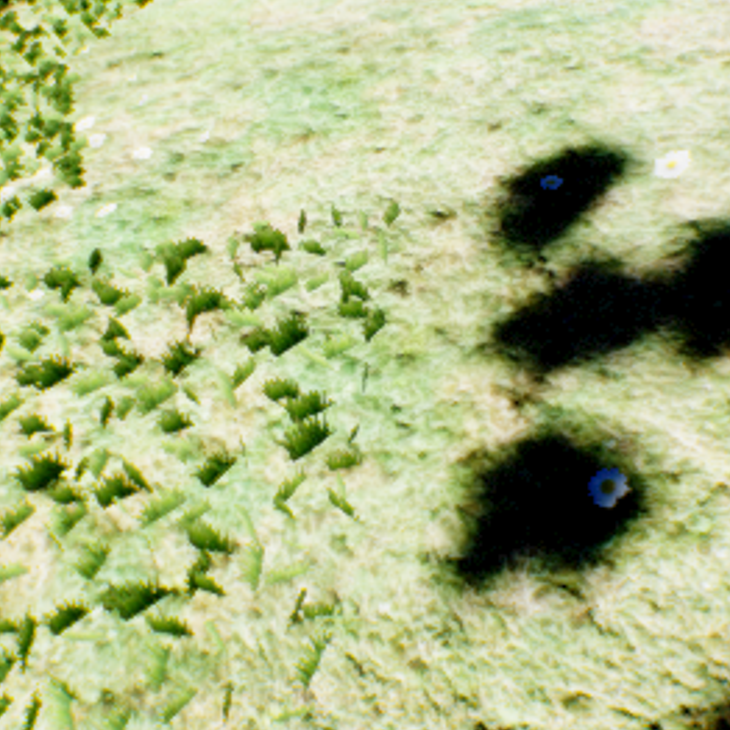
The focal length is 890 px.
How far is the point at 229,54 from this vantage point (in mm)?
3832

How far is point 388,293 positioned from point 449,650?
1036mm

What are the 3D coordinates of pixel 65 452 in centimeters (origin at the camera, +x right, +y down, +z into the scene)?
(-82, 23, 246)

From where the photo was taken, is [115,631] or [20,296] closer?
[115,631]

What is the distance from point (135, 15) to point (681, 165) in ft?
11.0

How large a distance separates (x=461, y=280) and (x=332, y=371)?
0.43 m

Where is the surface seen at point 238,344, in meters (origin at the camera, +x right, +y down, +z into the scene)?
(-0.37, -0.07, 2.55)

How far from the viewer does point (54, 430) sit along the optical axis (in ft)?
8.30

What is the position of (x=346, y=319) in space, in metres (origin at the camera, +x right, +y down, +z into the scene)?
(-0.05, -0.14, 2.46)

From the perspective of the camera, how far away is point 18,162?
3574mm

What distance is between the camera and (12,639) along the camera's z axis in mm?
2106

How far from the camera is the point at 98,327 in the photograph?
9.14ft

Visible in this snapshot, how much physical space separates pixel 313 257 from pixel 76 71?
7.72 ft

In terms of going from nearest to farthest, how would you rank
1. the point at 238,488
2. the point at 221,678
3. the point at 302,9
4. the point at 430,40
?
the point at 221,678 → the point at 238,488 → the point at 430,40 → the point at 302,9

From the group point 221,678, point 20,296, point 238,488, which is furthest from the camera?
point 20,296

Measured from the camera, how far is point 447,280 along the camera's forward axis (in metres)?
2.43

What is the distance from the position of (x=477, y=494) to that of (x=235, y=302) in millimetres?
1008

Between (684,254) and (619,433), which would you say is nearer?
(619,433)

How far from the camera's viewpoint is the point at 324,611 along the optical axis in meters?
1.88

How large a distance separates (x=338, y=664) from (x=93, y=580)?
681mm

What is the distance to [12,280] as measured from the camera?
3111 mm

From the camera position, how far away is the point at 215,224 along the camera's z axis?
9.80ft

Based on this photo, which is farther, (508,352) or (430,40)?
(430,40)
